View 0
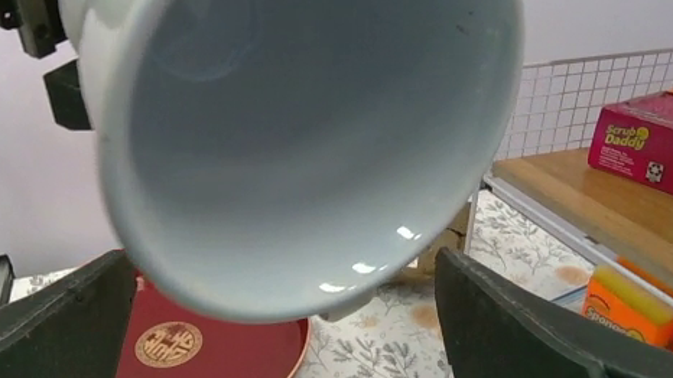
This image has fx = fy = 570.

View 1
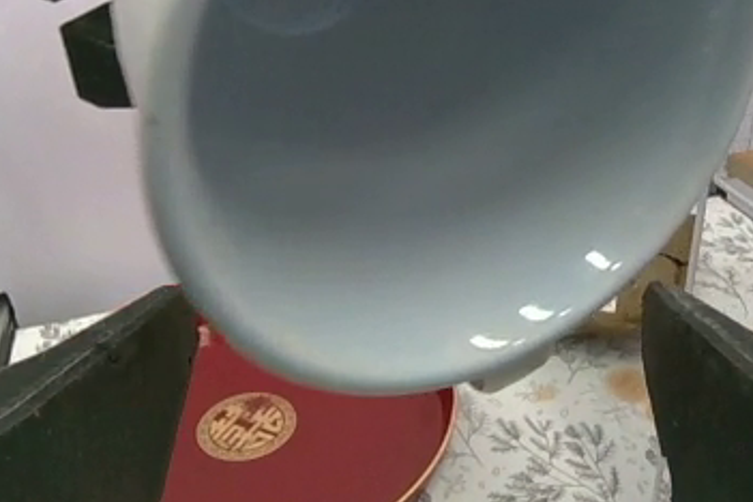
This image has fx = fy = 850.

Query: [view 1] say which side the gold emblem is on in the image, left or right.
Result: left
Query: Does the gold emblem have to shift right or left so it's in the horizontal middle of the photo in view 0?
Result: right
